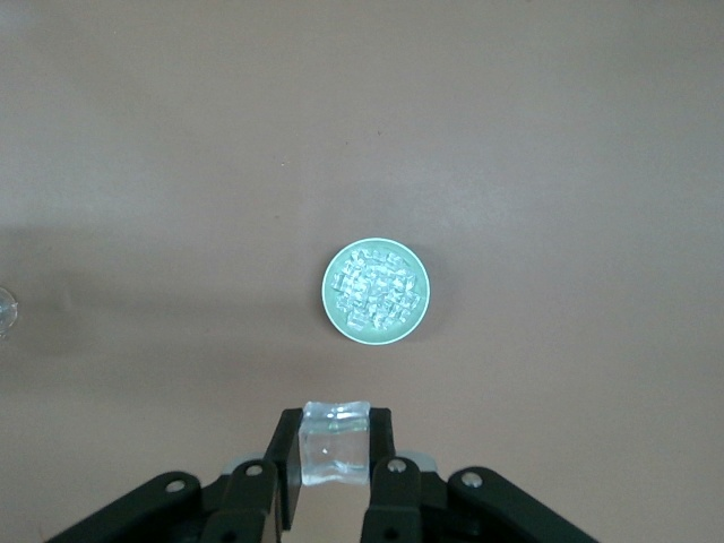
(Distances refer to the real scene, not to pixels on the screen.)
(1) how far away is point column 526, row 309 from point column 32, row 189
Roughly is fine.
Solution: I'd say 70cm.
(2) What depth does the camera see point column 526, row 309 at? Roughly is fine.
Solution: Approximately 60cm.
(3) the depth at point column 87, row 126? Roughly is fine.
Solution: Point column 87, row 126 sits about 60cm away.
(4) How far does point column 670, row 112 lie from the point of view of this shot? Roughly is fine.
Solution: About 58cm from the camera.
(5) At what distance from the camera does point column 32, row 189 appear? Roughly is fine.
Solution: Estimated at 60cm.
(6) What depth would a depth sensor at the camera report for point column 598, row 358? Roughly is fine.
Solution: That's 60cm.
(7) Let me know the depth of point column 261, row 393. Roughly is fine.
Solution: The depth is 61cm.
